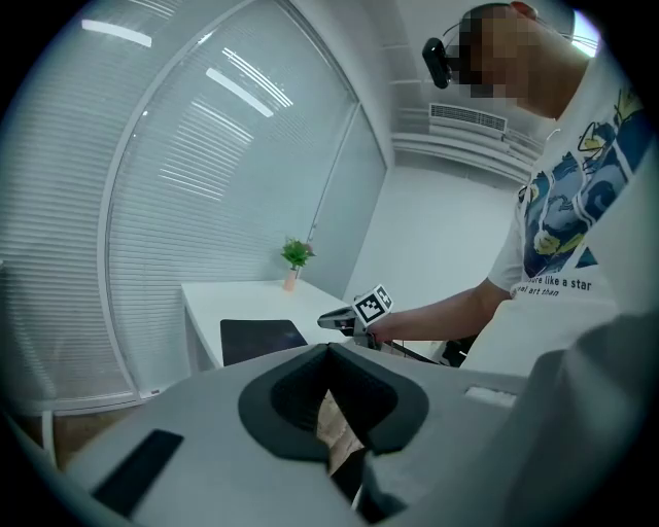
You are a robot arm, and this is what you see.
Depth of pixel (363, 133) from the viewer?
roughly 1.29 m
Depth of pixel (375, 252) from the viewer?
roughly 2.14 m
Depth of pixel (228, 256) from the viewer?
roughly 0.69 m
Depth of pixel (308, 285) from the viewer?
roughly 1.10 m
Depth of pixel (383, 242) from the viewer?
roughly 2.10 m
